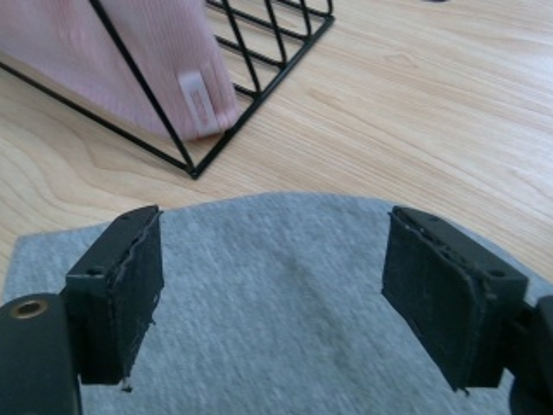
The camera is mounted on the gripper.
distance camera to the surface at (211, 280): 0.159 meters
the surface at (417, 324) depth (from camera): 0.085 meters
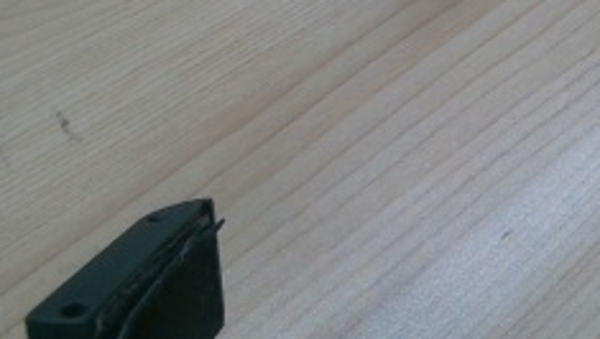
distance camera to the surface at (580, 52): 0.170 meters
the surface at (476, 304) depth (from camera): 0.141 meters
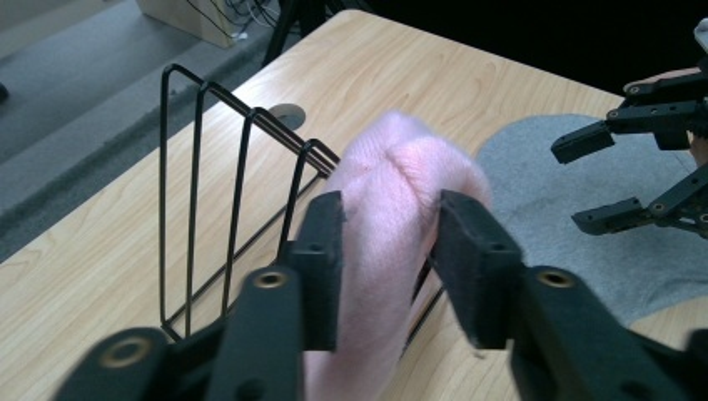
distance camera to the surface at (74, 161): 1.167 meters
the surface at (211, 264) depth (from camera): 0.308 meters
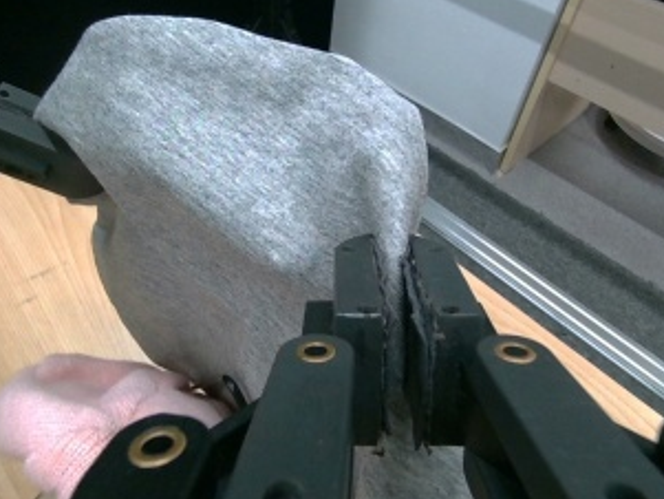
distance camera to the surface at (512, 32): 1.211 meters
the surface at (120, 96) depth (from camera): 0.138 meters
